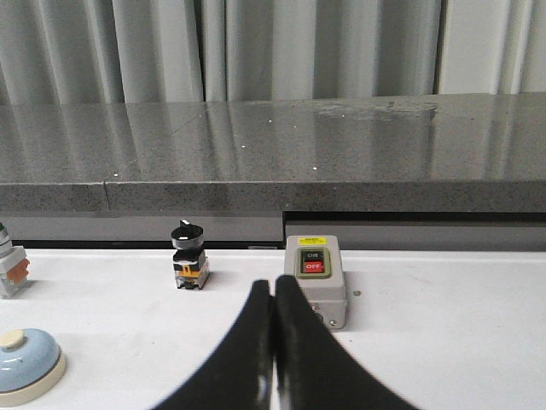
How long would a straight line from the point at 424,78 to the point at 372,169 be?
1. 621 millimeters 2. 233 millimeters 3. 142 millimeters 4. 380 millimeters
1
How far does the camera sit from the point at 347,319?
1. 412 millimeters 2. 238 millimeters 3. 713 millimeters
1
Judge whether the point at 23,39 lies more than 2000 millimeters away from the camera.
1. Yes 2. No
2
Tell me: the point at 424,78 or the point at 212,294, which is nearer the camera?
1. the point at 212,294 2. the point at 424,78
1
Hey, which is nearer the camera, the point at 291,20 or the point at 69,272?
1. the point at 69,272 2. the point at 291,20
1
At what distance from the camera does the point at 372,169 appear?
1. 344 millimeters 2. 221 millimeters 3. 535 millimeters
3
